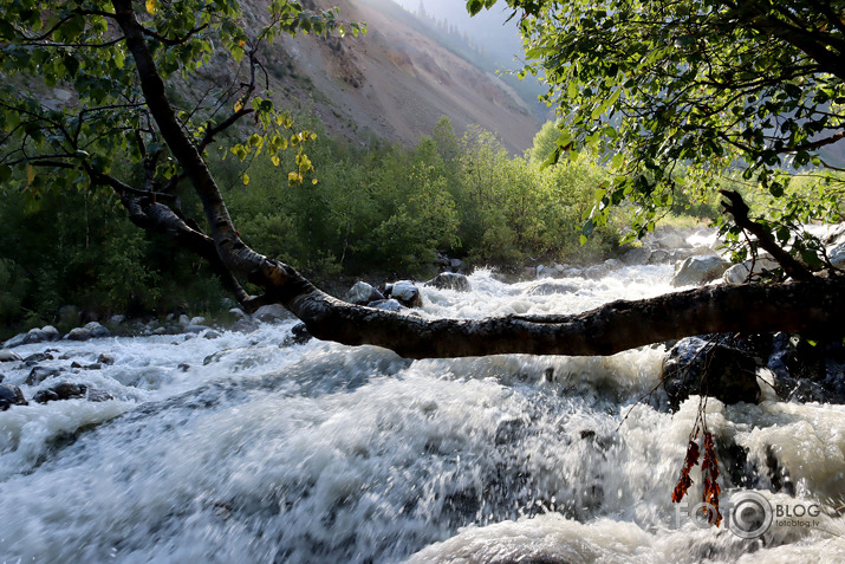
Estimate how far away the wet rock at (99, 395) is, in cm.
571.9
